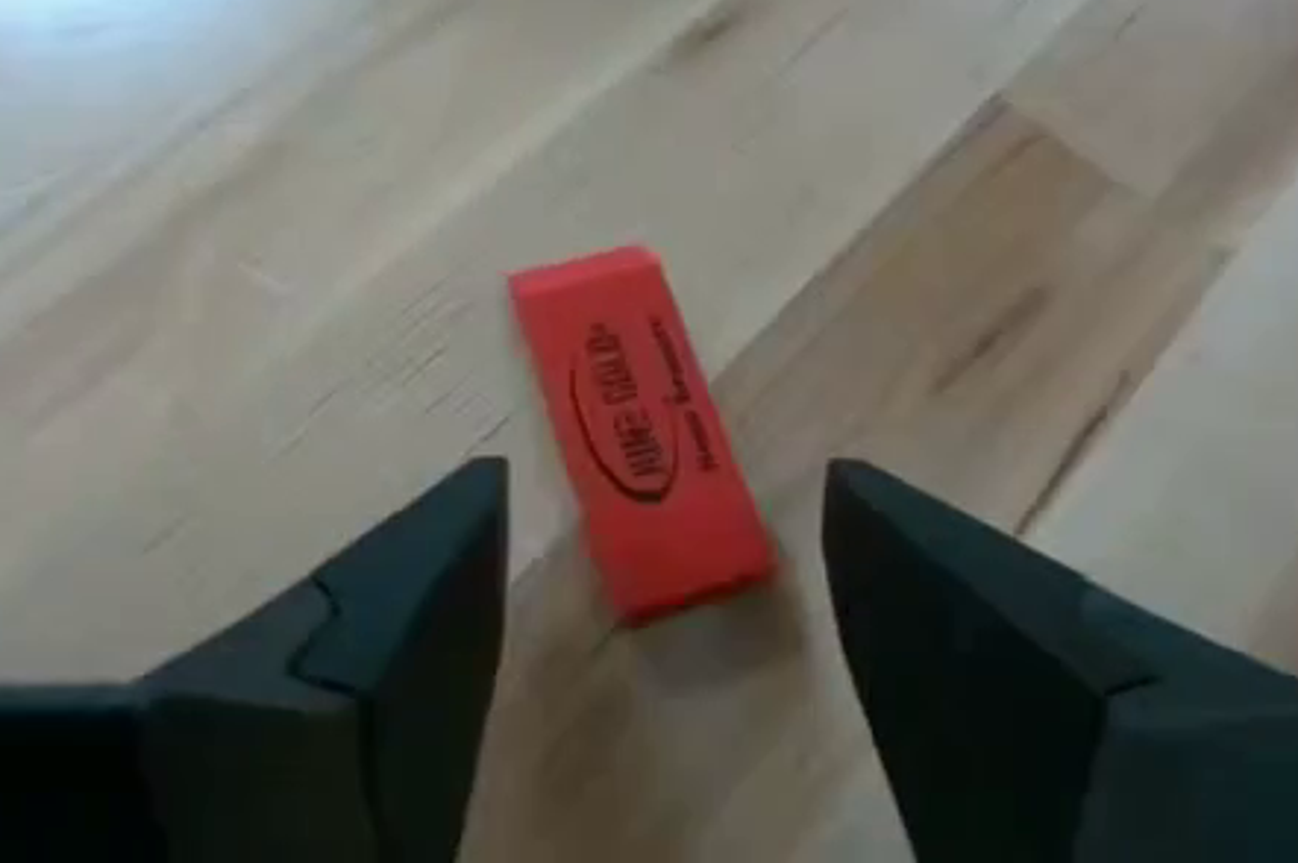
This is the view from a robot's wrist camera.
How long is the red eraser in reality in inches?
Maybe 2.0 in.
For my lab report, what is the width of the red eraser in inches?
0.8 in or so.
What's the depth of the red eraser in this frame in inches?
Depth: 4.7 in.
